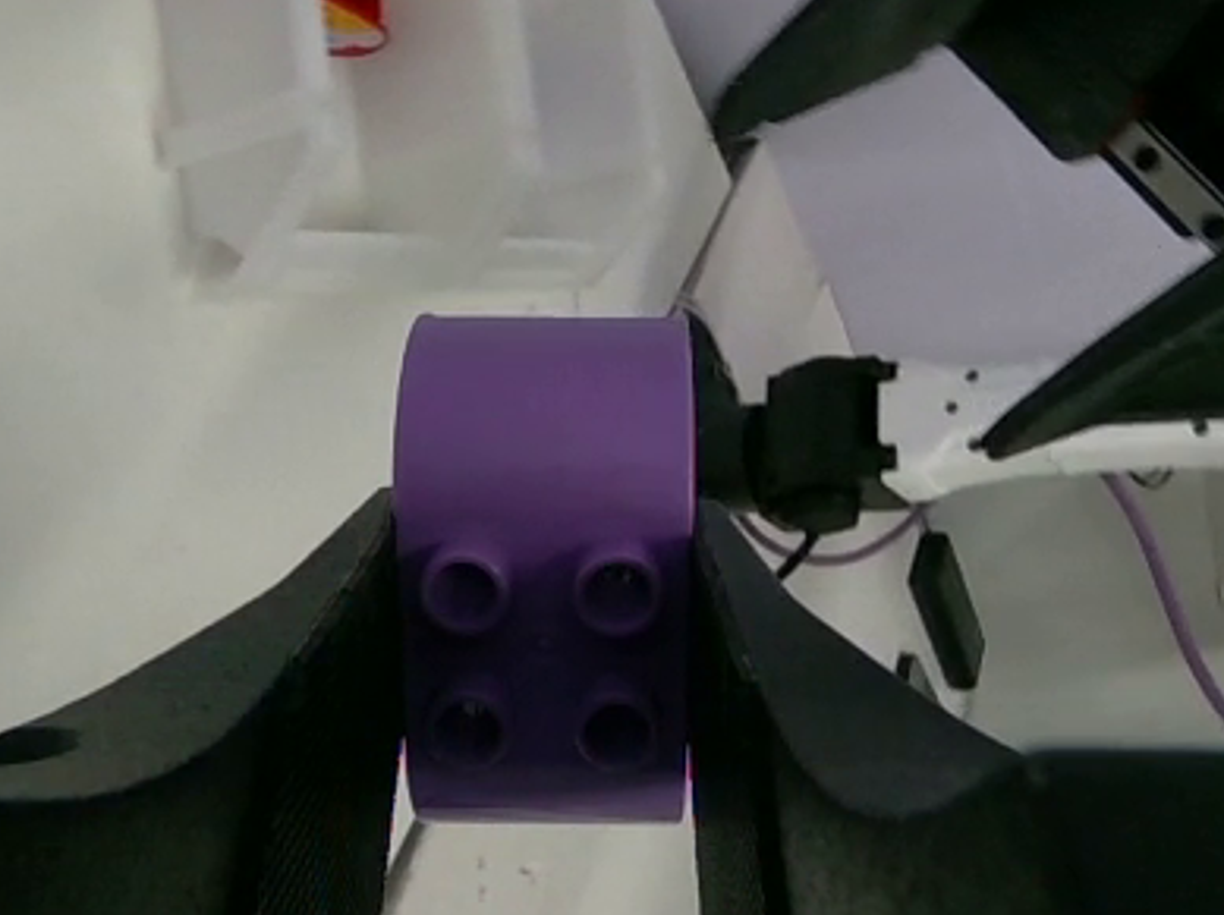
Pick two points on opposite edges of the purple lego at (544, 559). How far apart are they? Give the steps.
Actual size ≈ 5.3 cm
Edge pixels: (544, 322), (544, 819)
Apparent size = 819 - 322 = 497 px
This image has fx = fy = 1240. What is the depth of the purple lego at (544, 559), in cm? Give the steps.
Depth = focal length · actual size / apparent size = 1240 · 5.3 / 497 = 13.2 cm
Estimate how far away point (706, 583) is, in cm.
11.4
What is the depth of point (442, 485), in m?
0.125
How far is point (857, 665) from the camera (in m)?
0.093
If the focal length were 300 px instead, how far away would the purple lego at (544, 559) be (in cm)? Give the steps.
Depth = focal length · actual size / apparent size = 300 · 5.3 / 497 = 3.2 cm
